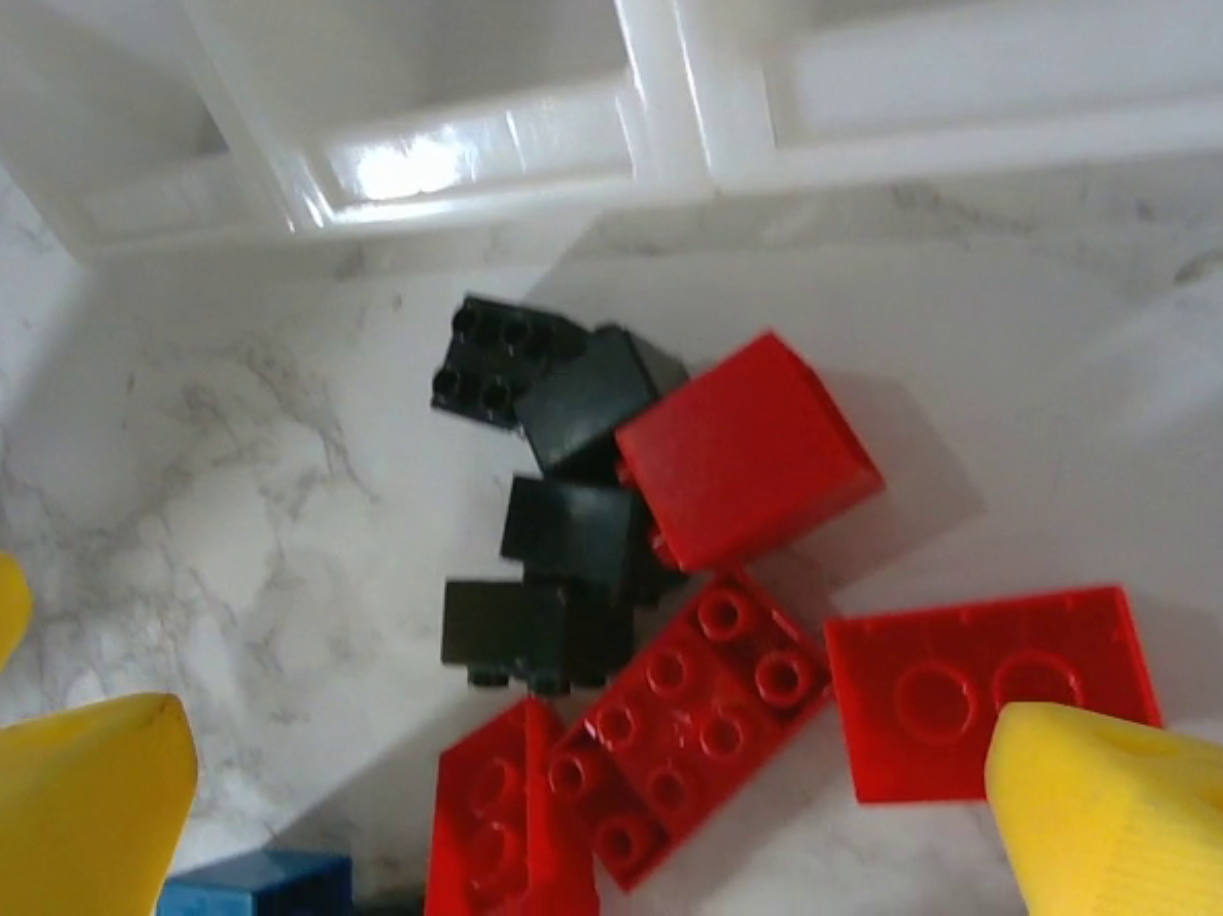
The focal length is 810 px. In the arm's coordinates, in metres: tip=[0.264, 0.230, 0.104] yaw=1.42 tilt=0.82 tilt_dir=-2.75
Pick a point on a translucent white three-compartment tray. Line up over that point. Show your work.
Translucent white three-compartment tray: at (649, 52)
Going straight down, the gripper lands at: (772, 701)
Offset right in the picture ≈ -0.006 m
Offset up in the picture ≈ 0.119 m
Picture right, in the arm's axes = (cos(yaw), sin(yaw)) = (cos(1.42), sin(1.42)) = (0.150, 0.989)
Picture up, in the arm's axes = (-sin(yaw), cos(yaw)) = (-0.989, 0.150)
Move = offset right · picture right + offset up · picture up = -0.006 · (0.150, 0.989) + 0.119 · (-0.989, 0.150) = (-0.119, 0.012) m
Goal = tip + move = (0.264, 0.230) + (-0.119, 0.012) = (0.145, 0.242) m
Distance to move = √((-0.119)² + 0.012²) = 0.120 m
Already lined up (within 0.02 m)? 0.120 ≥ 0.02, so no
